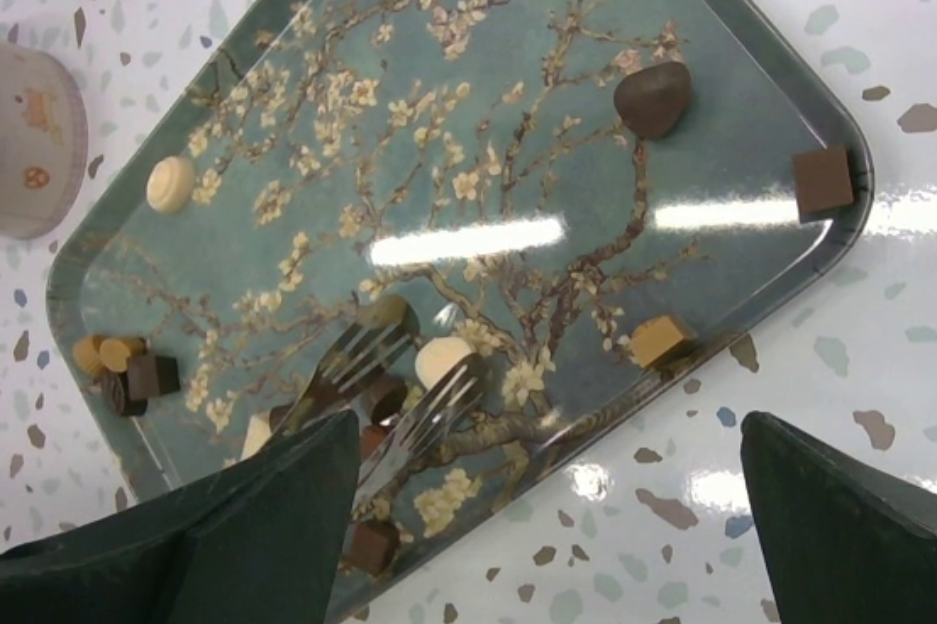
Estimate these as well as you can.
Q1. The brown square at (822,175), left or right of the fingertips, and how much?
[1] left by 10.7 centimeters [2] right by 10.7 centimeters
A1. 2

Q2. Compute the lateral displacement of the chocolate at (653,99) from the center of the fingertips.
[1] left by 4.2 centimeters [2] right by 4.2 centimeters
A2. 2

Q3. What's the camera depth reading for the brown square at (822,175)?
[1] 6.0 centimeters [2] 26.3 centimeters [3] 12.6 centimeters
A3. 2

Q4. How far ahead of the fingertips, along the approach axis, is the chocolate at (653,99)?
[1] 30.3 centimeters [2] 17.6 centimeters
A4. 2

